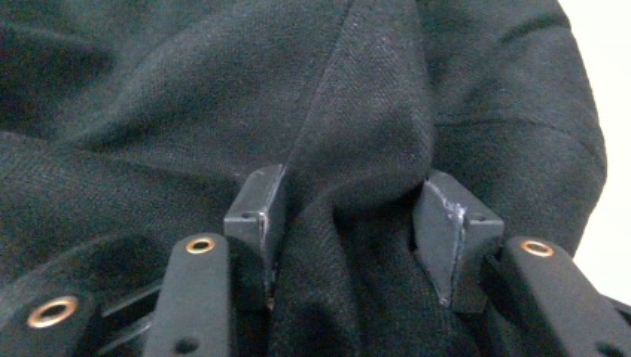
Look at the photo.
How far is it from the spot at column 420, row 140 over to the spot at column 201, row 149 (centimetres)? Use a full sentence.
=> A string stretched from the spot at column 420, row 140 to the spot at column 201, row 149 would measure 7.5cm.
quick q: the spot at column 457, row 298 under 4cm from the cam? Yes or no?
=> No.
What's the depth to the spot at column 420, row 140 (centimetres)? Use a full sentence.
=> The range from the camera to the spot at column 420, row 140 is 9.4cm.
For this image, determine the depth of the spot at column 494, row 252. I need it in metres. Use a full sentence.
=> The spot at column 494, row 252 sits 0.072m from the camera.
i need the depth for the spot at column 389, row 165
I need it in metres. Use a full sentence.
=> The spot at column 389, row 165 has a depth from the camera of 0.095m.
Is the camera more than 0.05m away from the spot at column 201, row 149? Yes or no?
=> Yes.
